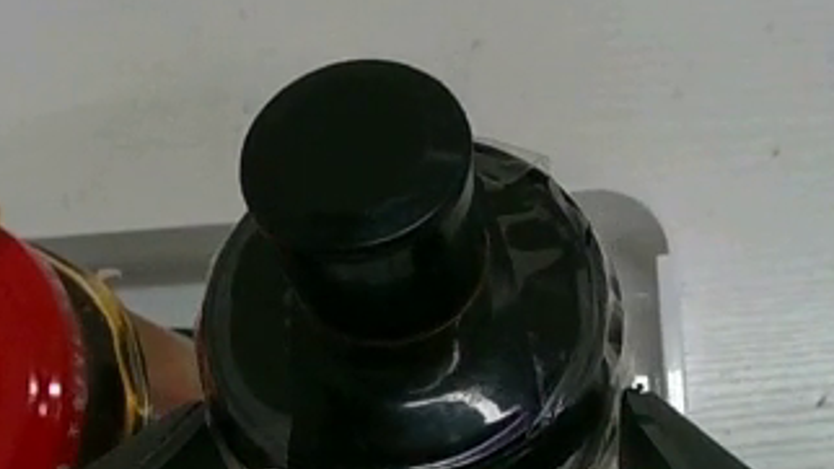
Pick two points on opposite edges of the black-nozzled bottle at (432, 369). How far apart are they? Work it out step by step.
Actual size ~ 5.4 cm
Opposite edges: (201, 348), (619, 386)
Size in the image = sqrt((619 - 201)**2 + (386 - 348)**2) = 420 px
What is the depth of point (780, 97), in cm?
29.3
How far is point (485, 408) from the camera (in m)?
0.121
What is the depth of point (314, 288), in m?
0.110
